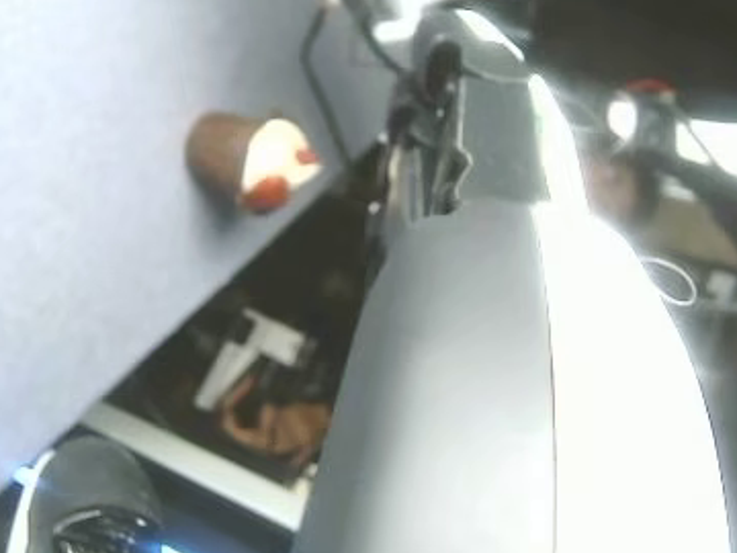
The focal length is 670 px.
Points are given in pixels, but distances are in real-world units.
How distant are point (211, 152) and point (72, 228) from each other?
8.6cm

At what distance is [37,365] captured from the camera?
350 mm

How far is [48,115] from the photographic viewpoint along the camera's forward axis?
0.285 metres

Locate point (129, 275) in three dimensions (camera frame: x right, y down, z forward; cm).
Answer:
(-13.8, -0.1, 38.7)

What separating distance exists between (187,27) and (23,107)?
0.102m

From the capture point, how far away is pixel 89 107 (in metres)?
0.304

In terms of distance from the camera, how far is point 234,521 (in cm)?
59.4

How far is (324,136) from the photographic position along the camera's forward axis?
1.708 feet

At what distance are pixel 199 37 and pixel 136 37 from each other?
48mm

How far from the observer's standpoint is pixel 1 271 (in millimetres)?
300

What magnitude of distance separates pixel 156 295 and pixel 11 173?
5.91 inches

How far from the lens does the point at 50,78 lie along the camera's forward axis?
277 millimetres

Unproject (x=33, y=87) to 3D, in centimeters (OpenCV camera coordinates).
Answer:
(-14.0, -7.9, 27.2)

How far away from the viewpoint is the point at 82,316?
0.366 metres

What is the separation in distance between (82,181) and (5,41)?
0.275 feet

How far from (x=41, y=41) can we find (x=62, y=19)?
0.013m

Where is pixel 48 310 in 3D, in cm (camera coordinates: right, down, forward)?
(-16.3, 1.7, 33.8)

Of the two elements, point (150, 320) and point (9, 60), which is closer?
point (9, 60)

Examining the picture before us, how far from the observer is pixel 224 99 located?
0.395m
